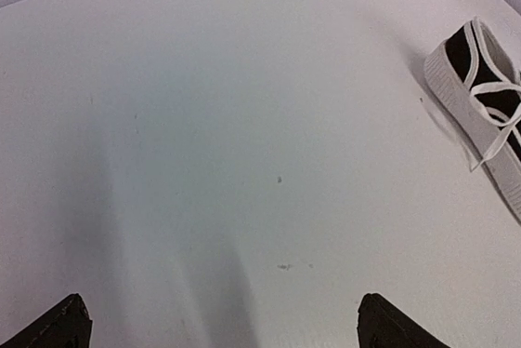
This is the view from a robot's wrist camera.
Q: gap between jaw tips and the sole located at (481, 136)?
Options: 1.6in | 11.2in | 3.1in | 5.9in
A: 11.2in
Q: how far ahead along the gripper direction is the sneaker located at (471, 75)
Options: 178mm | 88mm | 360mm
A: 178mm
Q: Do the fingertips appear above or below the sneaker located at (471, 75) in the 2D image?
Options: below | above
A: below
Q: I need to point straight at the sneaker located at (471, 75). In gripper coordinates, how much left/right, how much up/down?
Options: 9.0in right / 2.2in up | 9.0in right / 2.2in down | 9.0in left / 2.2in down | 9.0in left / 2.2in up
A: 9.0in right / 2.2in up
